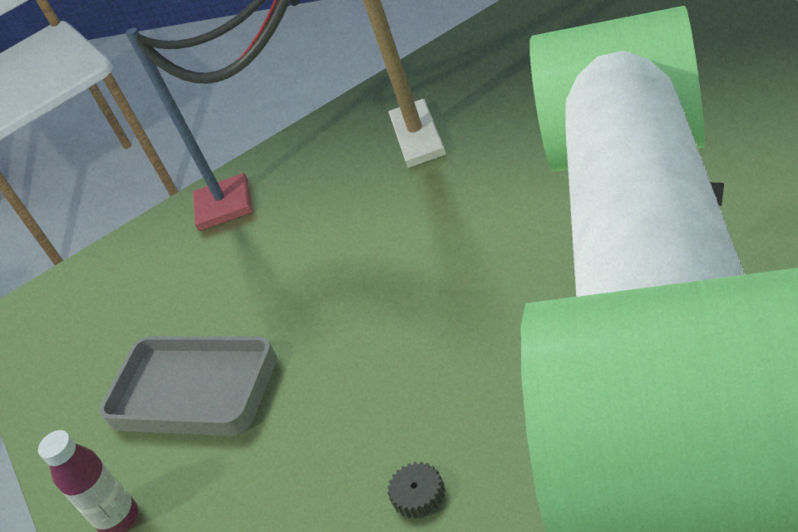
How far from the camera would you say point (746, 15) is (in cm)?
129.1

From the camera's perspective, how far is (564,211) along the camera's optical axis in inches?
44.42

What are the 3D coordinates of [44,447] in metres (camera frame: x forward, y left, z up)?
(0.914, 0.321, -0.165)

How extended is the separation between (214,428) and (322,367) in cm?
12.7

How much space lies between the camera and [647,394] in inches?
13.96

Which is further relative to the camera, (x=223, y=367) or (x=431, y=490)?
(x=223, y=367)

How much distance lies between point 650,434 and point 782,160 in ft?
2.708

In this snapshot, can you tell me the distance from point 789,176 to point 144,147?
2.105m

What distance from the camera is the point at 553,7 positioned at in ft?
4.697

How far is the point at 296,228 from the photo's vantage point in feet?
4.075

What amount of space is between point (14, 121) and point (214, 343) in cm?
172.4

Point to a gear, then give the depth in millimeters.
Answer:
(416, 490), 904 millimeters

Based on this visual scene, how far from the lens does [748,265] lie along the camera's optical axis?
999mm

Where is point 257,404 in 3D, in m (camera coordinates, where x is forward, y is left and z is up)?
(1.047, 0.147, -0.144)

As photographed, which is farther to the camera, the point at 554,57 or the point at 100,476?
the point at 100,476

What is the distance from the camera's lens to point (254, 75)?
3.325 meters

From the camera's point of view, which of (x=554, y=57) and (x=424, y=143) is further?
(x=424, y=143)

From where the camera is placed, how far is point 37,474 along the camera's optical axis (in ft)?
3.512
